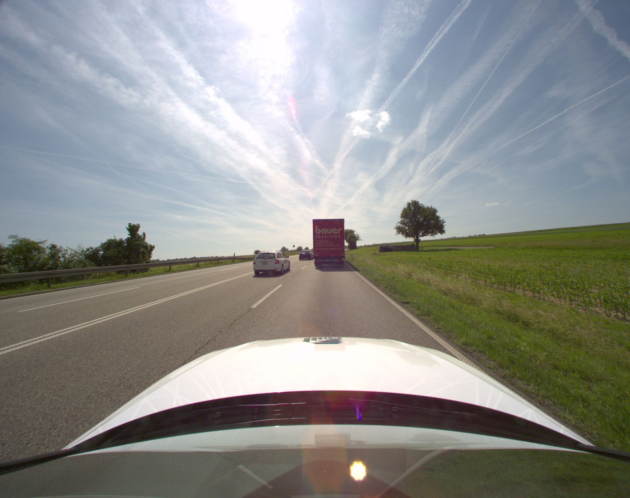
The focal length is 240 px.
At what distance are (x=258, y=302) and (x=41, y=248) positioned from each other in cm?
1427

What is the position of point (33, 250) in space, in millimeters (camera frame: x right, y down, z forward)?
(-15040, 166, 12410)

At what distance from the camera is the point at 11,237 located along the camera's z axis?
1202 cm

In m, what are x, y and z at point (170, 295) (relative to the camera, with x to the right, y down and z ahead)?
(-5.21, 1.66, 8.26)

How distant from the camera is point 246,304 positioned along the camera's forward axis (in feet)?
22.0

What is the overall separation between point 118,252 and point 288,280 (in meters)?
14.2

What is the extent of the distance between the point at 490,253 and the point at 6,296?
4057 cm

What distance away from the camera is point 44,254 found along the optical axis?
1273 cm

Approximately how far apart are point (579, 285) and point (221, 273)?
1885cm

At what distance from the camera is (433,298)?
266 inches

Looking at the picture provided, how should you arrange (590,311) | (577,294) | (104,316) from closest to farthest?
(104,316) → (590,311) → (577,294)

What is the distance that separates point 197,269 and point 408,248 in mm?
48110

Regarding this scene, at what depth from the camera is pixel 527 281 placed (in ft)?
34.4

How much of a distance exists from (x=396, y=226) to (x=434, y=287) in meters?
48.4

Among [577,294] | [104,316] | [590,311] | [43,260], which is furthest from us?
[43,260]

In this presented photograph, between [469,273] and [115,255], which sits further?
[115,255]

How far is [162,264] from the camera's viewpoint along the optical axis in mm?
17679

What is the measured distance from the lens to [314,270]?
54.7 feet

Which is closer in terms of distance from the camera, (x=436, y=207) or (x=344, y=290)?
(x=344, y=290)

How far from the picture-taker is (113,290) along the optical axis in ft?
32.5

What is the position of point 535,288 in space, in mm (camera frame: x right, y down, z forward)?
(9703, 1824, 10603)

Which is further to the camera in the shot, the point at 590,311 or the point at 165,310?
the point at 590,311

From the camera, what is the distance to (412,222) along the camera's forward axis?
5458 cm
